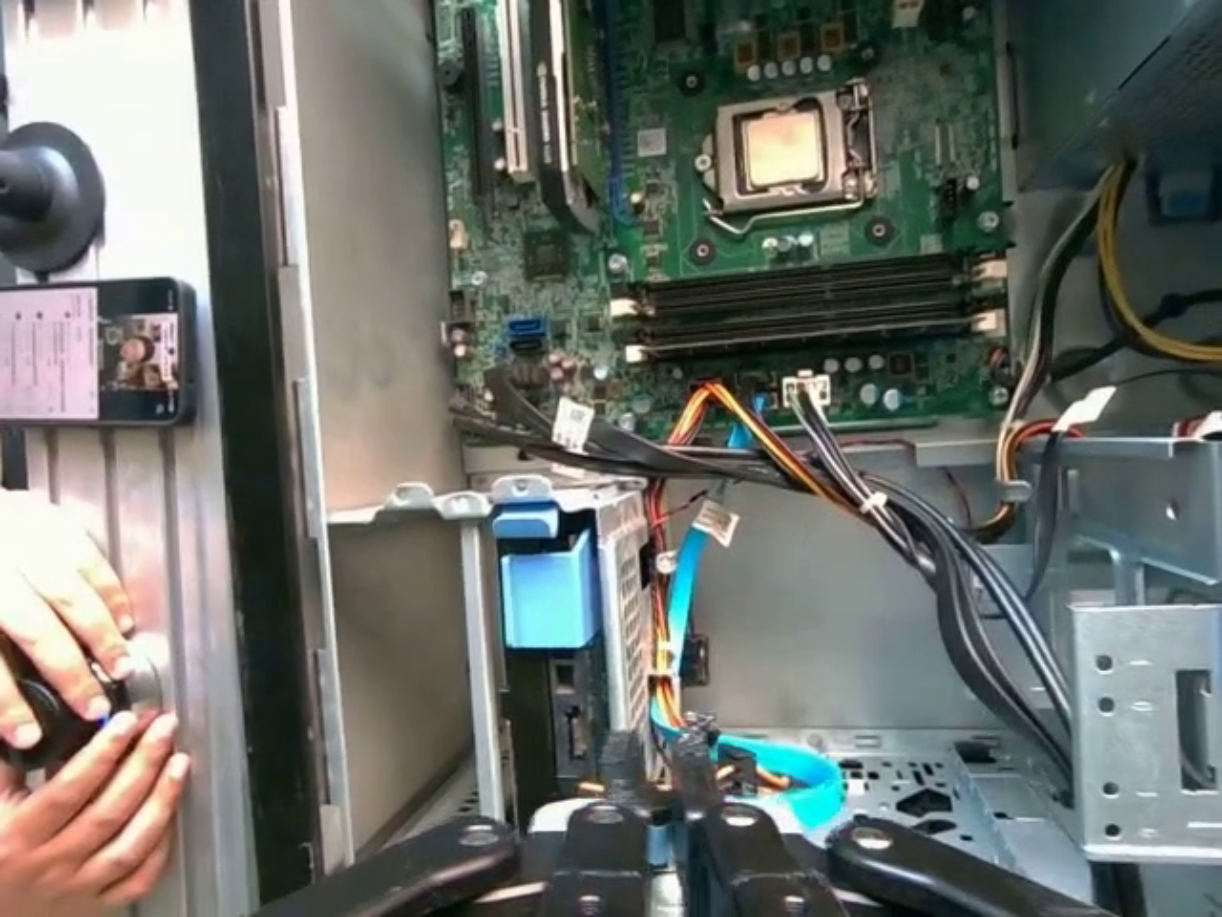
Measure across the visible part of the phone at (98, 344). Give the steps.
True span ≈ 7.9 cm
Opposite edges: (98, 281), (98, 425)
Span in the image = 425 - 281 = 144 px
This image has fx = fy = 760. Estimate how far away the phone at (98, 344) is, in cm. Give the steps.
Depth = focal length * true span / span in the image = 760 * 7.9 / 144 = 41.7 cm
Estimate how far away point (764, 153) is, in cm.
32.3
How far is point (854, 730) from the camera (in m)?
0.35
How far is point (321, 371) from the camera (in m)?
0.26
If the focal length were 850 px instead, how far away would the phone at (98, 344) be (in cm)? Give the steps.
Depth = focal length * true span / span in the image = 850 * 7.9 / 144 = 46.6 cm
